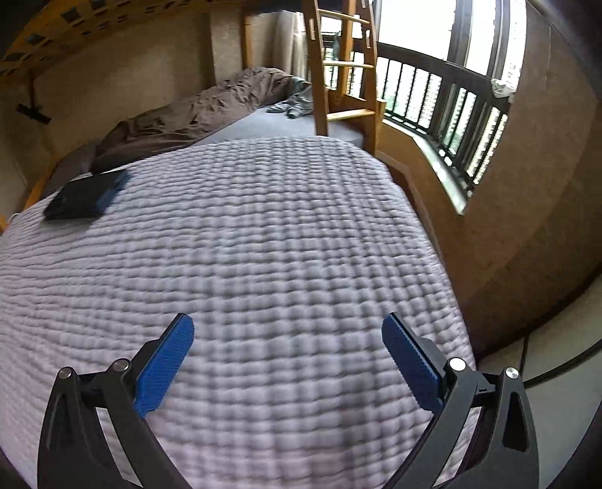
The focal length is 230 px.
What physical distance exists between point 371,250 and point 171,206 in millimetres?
142

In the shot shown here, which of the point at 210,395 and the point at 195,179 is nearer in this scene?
the point at 210,395

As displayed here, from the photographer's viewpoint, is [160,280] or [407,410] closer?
[407,410]

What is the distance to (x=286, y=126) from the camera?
3.951 ft

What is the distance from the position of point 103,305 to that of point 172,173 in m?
0.131

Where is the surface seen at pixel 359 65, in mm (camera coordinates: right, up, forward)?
(331, 916, 826)

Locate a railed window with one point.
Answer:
(452,113)

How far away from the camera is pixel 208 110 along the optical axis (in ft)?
4.165

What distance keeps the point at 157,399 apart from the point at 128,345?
0.046 metres

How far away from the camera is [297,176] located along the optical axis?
178 mm

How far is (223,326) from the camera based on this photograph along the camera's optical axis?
0.102 meters

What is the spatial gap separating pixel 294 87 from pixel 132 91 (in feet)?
4.532

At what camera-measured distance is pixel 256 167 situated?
0.610 ft

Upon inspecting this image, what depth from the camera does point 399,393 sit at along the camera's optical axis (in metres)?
0.083

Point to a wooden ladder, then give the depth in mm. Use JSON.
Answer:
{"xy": [339, 75], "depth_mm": 1091}

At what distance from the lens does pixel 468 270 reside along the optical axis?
34.12 inches

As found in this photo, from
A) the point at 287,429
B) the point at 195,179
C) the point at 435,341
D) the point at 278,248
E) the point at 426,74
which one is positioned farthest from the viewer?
the point at 426,74

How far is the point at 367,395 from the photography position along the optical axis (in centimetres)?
8.3

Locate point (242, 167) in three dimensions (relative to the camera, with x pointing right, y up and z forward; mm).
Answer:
(-42, 72, 185)
